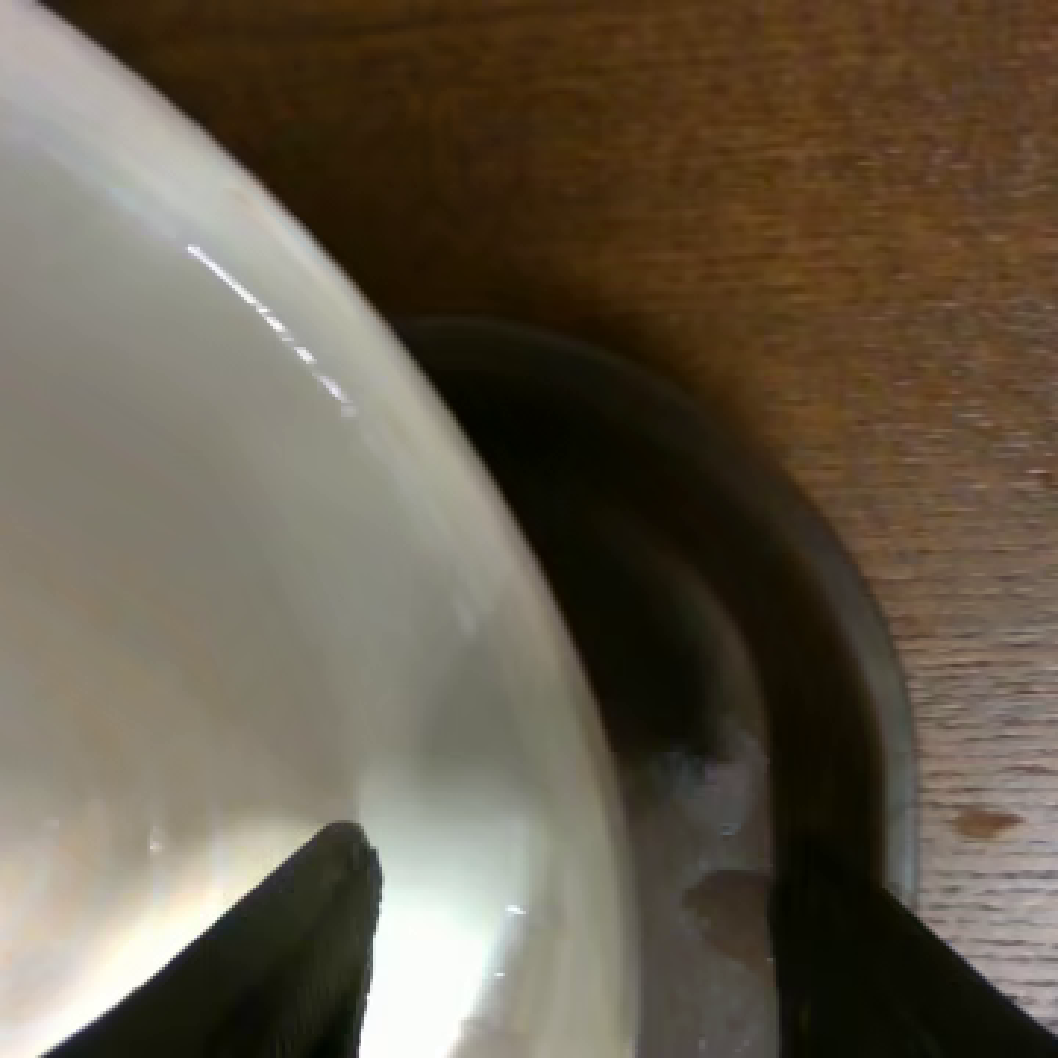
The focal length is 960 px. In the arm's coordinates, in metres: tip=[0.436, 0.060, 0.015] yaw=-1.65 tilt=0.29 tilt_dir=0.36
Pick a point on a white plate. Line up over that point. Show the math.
White plate: at (69, 501)
Spot straight below the gripper: (589, 782)
Offset right in the picture ≈ -0.059 m
Offset up in the picture ≈ 0.034 m
Picture right, in the arm's axes = (cos(yaw), sin(yaw)) = (cos(-1.65), sin(-1.65)) = (-0.079, -0.997)
Picture up, in the arm's axes = (-sin(yaw), cos(yaw)) = (0.997, -0.079)
Move = offset right · picture right + offset up · picture up = -0.059 · (-0.079, -0.997) + 0.034 · (0.997, -0.079) = (0.039, 0.056) m
Goal = tip + move = (0.436, 0.060) + (0.039, 0.056) = (0.475, 0.116) m
Distance to move = √(0.039² + 0.056²) = 0.068 m
Lined up before moving (within 0.02 m)? 0.068 ≥ 0.02, so no
